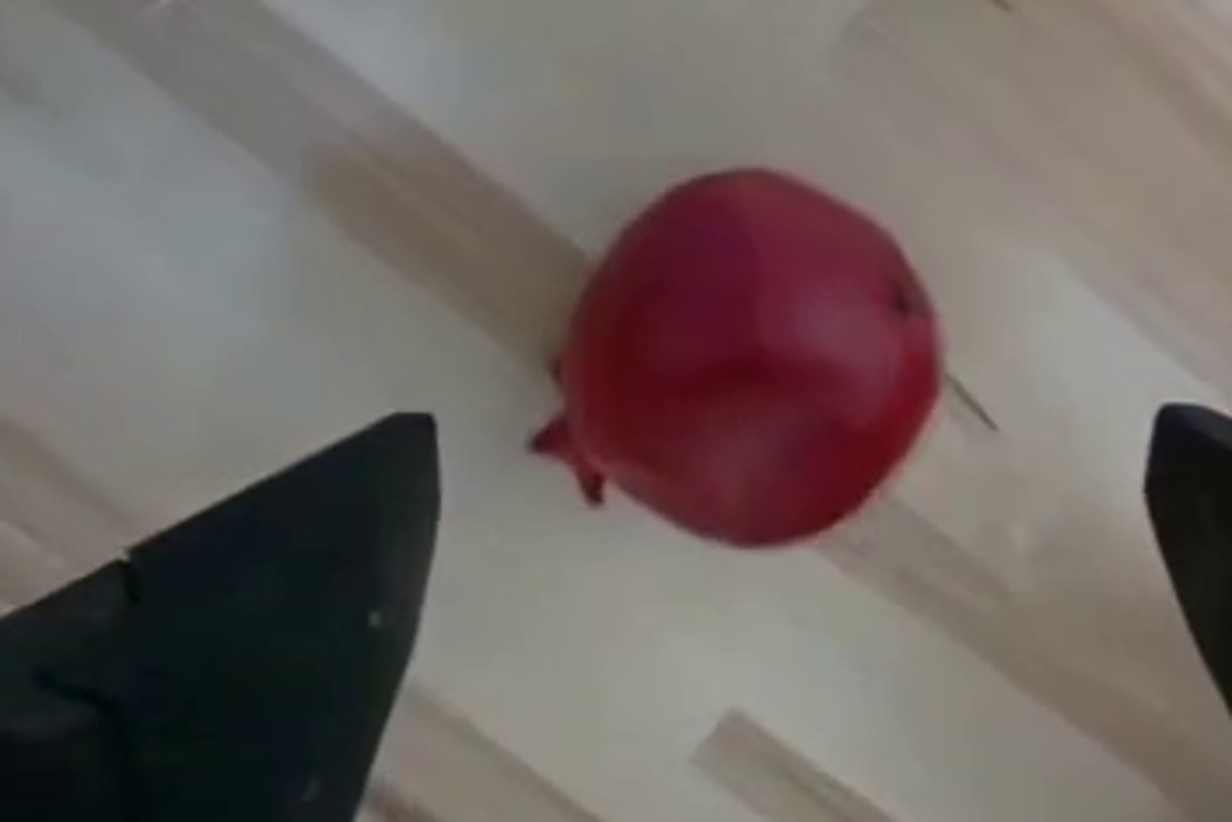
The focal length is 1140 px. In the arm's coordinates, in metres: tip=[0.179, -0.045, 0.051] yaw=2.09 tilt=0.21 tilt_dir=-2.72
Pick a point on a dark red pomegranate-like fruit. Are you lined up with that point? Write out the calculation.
Dark red pomegranate-like fruit: at (747, 369)
Going straight down, the gripper lands at: (803, 415)
Gap right in the picture ~ -0.006 m
Gap up in the picture ~ 0.006 m
Picture right, in the arm's axes = (cos(yaw), sin(yaw)) = (cos(2.09), sin(2.09)) = (-0.496, 0.868)
Picture up, in the arm's axes = (-sin(yaw), cos(yaw)) = (-0.868, -0.496)
Move = gap right * picture right + gap up * picture up = -0.006 * (-0.496, 0.868) + 0.006 * (-0.868, -0.496) = (-0.002, -0.008) m
Target = tip + move = (0.179, -0.045) + (-0.002, -0.008) = (0.177, -0.053) m
Distance to move = sqrt((-0.002)**2 + (-0.008)**2) = 0.008 m
Lined up (within 0.02 m)? 0.008 < 0.02, so yes
